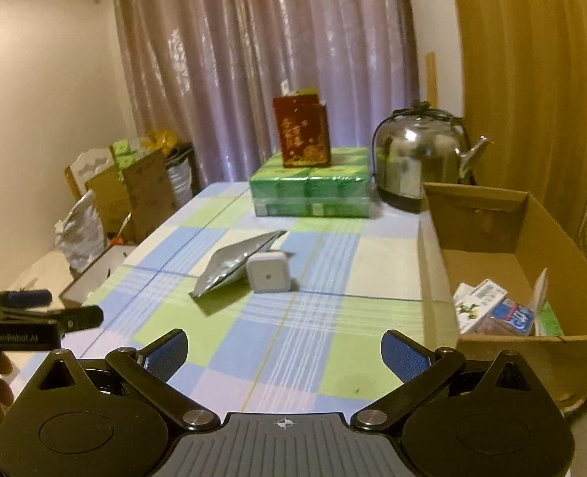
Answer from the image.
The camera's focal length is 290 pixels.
Is it the open cardboard box at pixel (523, 343) or the small white cube-shaped box at pixel (268, 277) that's farther from the camera?
The small white cube-shaped box sits farther back.
How distant is the open cardboard box at pixel (523, 343) from the small white cube-shaped box at pixel (268, 277)?
Approximately 13.8 inches.
Of pixel (91, 56) and the silver foil pouch at pixel (234, 266), which one is farther from the camera?
pixel (91, 56)
